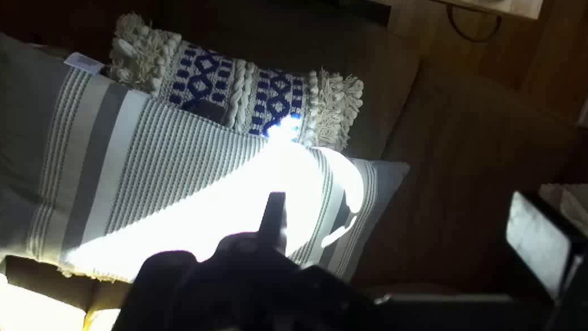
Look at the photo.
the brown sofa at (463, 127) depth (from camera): 97 centimeters.
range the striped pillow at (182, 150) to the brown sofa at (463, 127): 69 centimeters.
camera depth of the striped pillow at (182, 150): 58 centimeters.
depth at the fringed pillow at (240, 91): 72 centimeters.
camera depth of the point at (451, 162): 99 centimeters.
